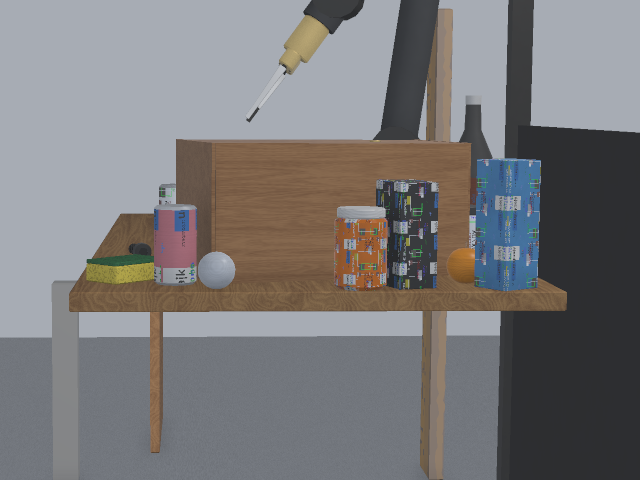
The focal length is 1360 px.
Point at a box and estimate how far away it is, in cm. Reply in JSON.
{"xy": [410, 231], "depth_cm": 207.3}
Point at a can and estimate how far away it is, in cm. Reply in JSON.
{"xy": [175, 244], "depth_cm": 208.2}
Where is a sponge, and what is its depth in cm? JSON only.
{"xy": [120, 269], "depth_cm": 209.8}
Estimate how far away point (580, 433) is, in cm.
296.6
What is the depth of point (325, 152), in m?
2.162
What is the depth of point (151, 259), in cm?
214.9
